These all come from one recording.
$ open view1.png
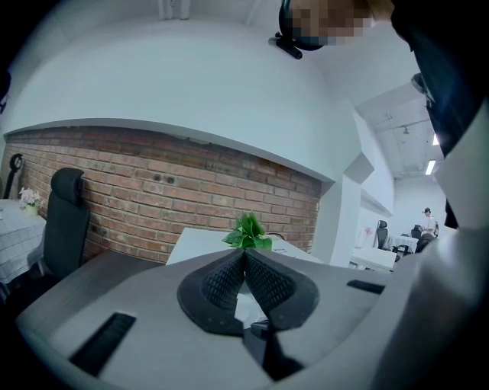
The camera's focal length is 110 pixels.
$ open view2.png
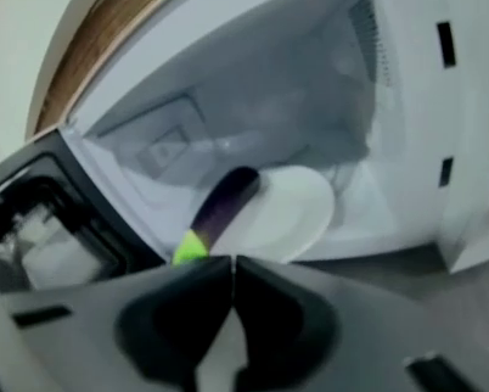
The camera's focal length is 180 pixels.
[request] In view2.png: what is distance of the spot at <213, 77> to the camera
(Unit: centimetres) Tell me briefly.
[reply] Depth: 29.7 cm.
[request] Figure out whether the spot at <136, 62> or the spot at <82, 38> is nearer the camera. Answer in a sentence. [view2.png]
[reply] The nearer one is the spot at <136, 62>.
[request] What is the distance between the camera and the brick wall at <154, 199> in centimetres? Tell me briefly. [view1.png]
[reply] About 47.7 cm from the camera.
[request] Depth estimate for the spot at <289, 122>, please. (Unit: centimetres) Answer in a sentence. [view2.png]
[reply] The depth is 32.1 cm.
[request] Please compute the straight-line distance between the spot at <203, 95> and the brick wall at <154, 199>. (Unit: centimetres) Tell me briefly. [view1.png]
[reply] Best guess: 55.8 cm.
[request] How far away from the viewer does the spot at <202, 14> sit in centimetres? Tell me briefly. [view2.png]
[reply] 6.4 cm or so.
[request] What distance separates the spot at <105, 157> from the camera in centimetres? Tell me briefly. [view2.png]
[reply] Estimated at 18.4 cm.
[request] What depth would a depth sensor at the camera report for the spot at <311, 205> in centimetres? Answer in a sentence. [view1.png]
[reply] That's 83.2 cm.
